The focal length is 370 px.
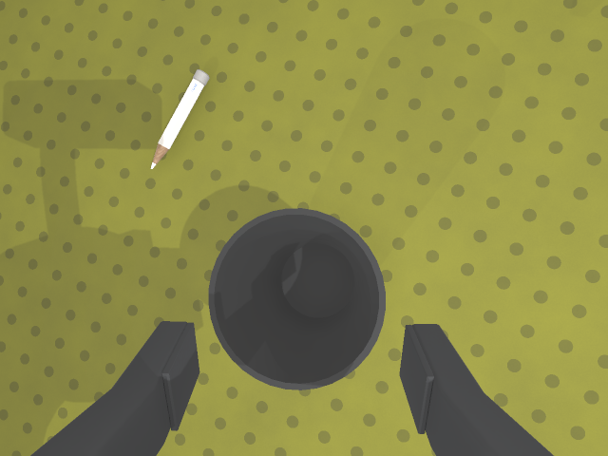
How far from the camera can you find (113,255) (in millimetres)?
296

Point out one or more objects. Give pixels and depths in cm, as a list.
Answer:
- pencil [180,115]: 28.3 cm
- cup [296,298]: 26.7 cm

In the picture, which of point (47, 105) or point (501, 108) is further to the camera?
point (47, 105)

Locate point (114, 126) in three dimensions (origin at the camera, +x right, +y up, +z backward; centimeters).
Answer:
(-15.7, 8.4, -30.2)

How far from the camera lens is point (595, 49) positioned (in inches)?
9.80

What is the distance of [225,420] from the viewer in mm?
274

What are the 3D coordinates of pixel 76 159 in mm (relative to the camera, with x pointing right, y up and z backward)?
(-190, 58, -306)

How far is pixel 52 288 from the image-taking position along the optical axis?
30.3 centimetres

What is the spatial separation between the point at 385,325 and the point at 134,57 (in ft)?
0.959

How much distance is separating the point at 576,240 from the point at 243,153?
9.49 inches

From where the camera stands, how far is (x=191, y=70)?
294 mm

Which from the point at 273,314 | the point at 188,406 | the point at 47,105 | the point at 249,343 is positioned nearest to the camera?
the point at 249,343

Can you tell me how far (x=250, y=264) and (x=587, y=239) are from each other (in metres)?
0.222

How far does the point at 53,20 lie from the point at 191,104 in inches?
6.19

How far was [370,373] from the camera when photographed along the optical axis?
0.260 meters

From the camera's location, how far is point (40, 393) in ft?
0.981

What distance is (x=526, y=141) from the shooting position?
0.252 metres

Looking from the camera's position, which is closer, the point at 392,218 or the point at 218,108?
the point at 392,218
